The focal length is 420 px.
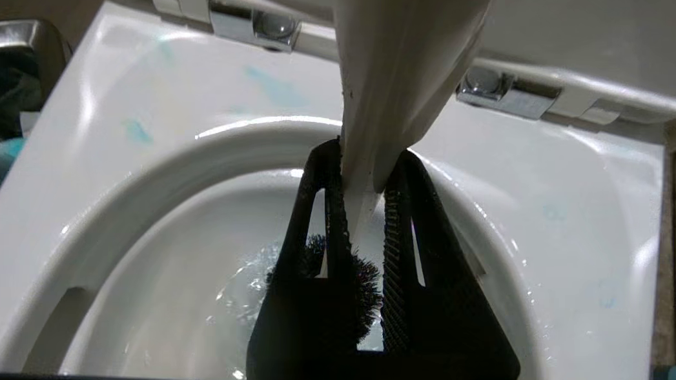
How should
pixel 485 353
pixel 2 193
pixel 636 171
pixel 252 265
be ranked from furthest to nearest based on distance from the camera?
pixel 252 265 > pixel 636 171 > pixel 2 193 > pixel 485 353

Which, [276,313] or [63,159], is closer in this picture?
[276,313]

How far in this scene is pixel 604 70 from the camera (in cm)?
24.0

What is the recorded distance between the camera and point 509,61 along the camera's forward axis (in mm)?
250

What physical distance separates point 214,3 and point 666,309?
28.70 inches

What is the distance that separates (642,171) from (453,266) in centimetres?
26.0

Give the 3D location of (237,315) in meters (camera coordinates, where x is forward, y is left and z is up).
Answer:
(0.379, 0.092, -0.115)

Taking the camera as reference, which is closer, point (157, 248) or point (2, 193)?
point (2, 193)

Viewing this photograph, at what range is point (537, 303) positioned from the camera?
9.62 inches

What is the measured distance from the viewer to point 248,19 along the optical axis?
26.7cm

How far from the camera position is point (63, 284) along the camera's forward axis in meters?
0.24

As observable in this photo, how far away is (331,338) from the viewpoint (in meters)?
0.07

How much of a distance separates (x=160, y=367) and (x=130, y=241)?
0.11 meters

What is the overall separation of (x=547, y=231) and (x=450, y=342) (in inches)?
8.40

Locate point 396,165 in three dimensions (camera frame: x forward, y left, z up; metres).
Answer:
(0.112, -0.016, 0.007)

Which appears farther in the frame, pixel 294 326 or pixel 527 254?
pixel 527 254

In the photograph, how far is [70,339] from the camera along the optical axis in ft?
0.86

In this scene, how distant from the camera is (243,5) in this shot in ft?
0.84

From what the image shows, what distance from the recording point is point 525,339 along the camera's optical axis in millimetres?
244

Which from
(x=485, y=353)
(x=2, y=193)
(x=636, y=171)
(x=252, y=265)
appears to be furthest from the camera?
(x=252, y=265)

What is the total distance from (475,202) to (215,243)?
20.9 cm

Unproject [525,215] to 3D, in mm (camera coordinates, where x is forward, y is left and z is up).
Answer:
(260, -115, -16)

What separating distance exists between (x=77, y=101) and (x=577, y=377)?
0.34 meters
